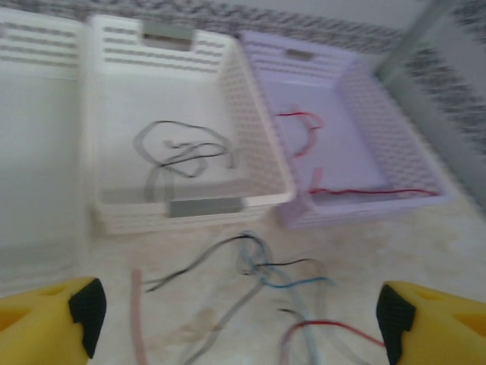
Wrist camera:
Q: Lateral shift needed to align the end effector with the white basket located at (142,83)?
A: Left 15.1 centimetres.
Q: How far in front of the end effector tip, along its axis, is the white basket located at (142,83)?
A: 41.1 centimetres.
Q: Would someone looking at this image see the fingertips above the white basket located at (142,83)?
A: No.
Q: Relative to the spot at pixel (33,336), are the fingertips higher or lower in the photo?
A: Higher.
